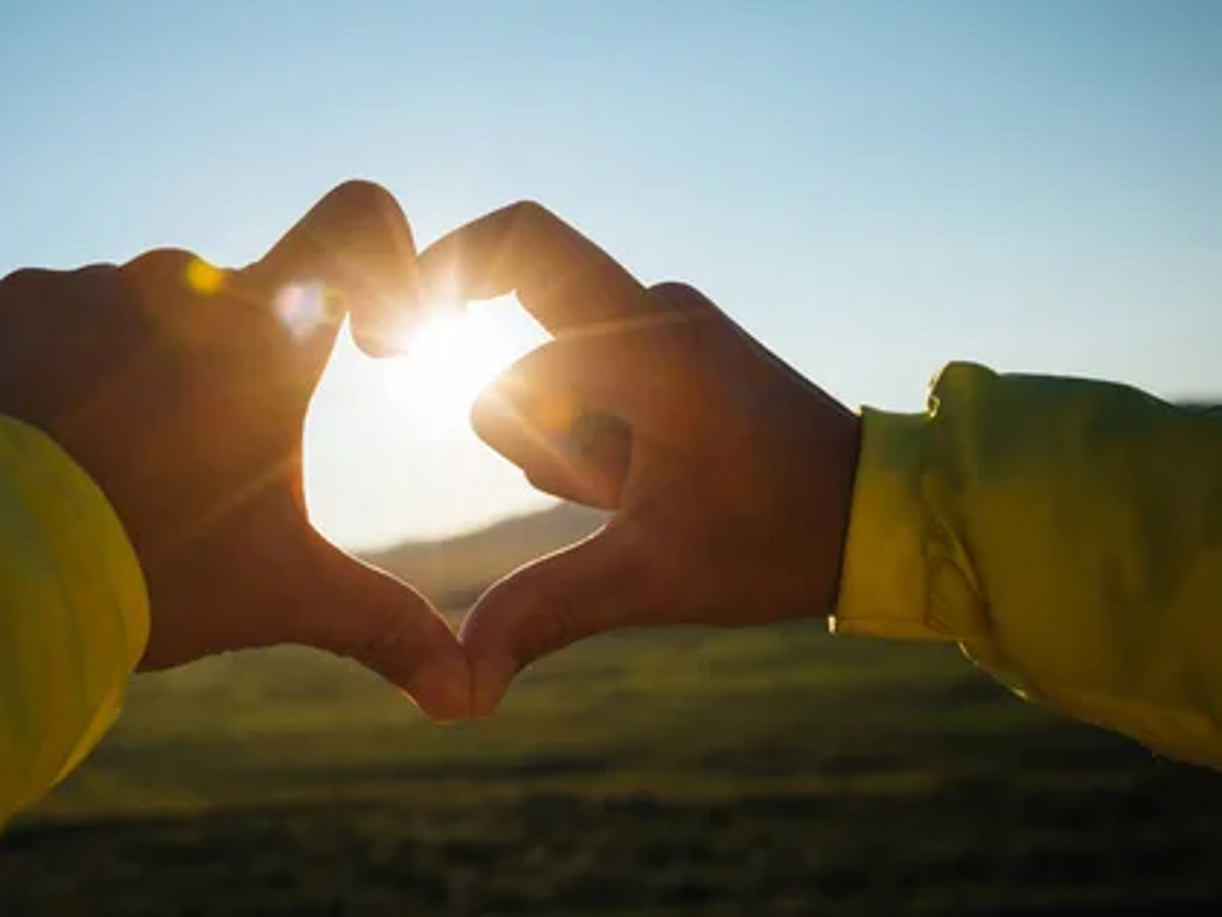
Which is the far one, the point at (1182, 601) or the point at (897, 507)?

The point at (897, 507)

Say the depth of the jacket cuff at pixel (888, 534). Measure in mm.

621 millimetres

From this vantage point, how far off is the point at (152, 528)? Measure in mm.

648 millimetres

Report the depth value at the point at (804, 490). Measure in mm.

660 millimetres

If you stretched a string from the jacket cuff at pixel (888, 534) straight to the point at (804, 490), how long would it be? Measure in mm.

46 millimetres

Estimate the true distance between the point at (1182, 601) and the point at (152, 528). Measure in mm.

353 millimetres

